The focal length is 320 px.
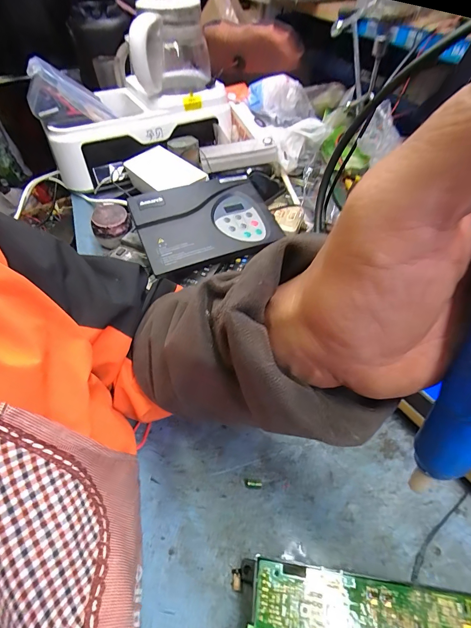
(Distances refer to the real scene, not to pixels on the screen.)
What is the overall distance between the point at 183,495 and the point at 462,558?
247 mm

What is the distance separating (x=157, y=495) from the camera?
30.0 centimetres

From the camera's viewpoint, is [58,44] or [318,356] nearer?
[318,356]

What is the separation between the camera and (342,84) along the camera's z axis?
1.926 feet

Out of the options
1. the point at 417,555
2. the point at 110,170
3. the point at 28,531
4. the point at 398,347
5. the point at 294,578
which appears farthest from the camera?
the point at 110,170

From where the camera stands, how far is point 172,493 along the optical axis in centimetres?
30.1

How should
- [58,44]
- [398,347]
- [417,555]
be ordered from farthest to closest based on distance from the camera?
[58,44] → [417,555] → [398,347]

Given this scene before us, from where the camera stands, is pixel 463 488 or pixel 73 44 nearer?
pixel 463 488

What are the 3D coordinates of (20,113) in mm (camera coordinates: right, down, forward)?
(-996, -925, 1493)

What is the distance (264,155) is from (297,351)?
610 mm

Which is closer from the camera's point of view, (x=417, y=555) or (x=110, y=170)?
(x=417, y=555)

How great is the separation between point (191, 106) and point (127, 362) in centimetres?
56.6

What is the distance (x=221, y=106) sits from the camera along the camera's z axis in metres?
0.666

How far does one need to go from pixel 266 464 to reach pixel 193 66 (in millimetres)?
732

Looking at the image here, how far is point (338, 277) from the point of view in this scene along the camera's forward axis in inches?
4.02

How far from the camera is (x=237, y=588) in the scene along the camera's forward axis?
9.94 inches

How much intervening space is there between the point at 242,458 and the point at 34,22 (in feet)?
5.137

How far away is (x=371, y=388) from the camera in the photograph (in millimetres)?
142

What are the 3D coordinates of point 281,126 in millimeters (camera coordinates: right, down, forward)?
(92, -374, 651)

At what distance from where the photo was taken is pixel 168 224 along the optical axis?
18.45 inches

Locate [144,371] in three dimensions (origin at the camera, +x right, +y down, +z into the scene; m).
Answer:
(-0.078, 0.050, 0.271)

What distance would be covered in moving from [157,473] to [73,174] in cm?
57.2

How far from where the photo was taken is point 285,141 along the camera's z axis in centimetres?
63.8
